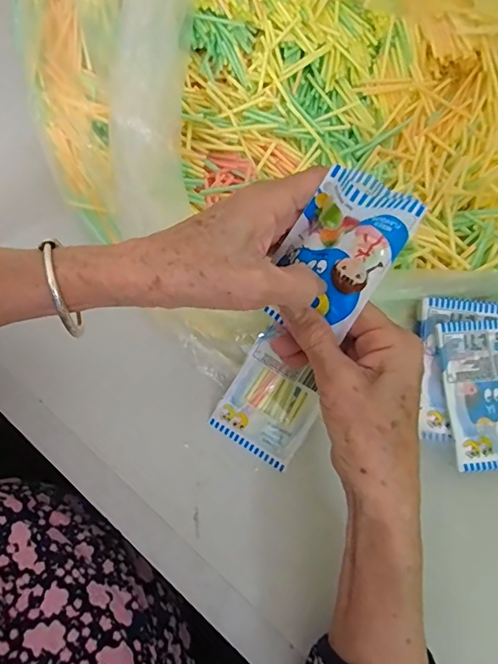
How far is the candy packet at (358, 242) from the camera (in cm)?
26.2
